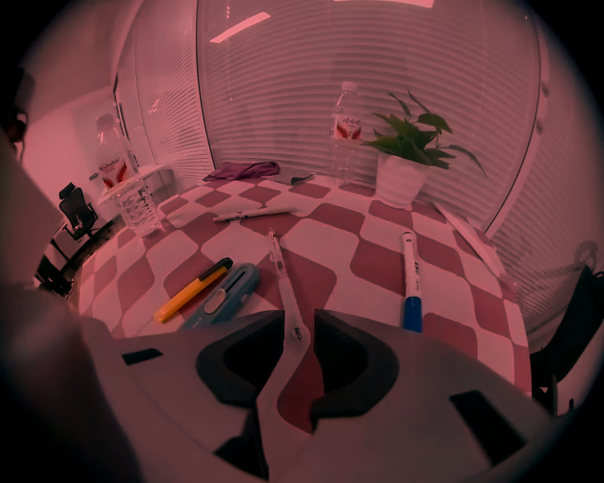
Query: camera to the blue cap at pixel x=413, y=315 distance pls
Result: About 9.9 cm
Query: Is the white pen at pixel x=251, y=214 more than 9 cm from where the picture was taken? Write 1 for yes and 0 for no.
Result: 1
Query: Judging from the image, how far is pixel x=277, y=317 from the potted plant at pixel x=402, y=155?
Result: About 29.0 cm
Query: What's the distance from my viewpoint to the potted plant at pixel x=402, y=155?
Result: About 19.1 cm
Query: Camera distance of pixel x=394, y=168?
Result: About 20.8 cm
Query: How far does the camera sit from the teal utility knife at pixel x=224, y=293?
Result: About 11.3 cm
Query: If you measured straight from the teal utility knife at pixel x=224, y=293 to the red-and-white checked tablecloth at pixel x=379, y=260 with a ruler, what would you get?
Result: About 17.1 cm
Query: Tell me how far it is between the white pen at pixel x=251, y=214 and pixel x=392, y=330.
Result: About 22.8 cm
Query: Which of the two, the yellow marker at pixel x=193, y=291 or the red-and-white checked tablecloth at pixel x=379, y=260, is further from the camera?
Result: The red-and-white checked tablecloth
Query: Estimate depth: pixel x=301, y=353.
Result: About 9.5 cm
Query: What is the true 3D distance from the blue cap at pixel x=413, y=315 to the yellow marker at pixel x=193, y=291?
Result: About 20.7 cm
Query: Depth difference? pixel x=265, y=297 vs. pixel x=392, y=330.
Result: About 6.2 cm
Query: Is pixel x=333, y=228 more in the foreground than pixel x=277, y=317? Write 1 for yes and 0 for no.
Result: 0
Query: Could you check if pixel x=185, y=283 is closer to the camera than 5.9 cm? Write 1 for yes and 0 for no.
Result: 0
